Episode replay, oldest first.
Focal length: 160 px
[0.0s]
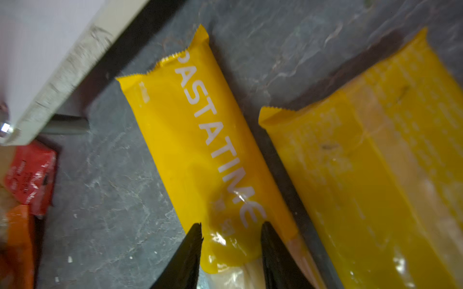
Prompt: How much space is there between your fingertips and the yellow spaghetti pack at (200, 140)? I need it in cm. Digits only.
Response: 5.6

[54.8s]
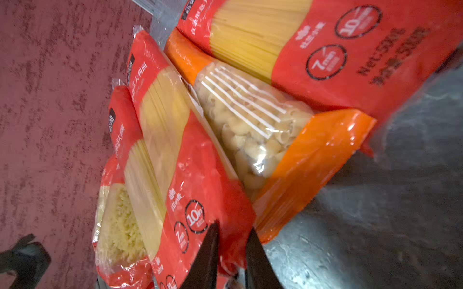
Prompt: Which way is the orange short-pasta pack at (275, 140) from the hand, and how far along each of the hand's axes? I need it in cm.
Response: right 2.9; up 4.5; forward 2.3

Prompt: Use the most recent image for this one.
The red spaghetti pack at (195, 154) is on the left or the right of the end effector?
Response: left

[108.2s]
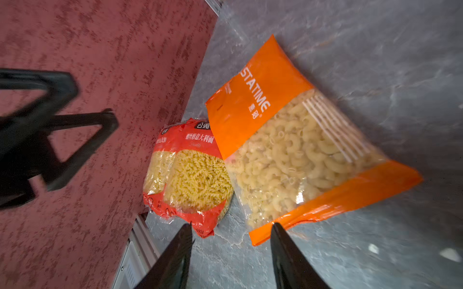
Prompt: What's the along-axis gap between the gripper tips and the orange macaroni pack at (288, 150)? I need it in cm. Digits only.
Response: 11.8

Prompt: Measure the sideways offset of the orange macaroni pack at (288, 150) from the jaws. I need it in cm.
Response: right 7.8

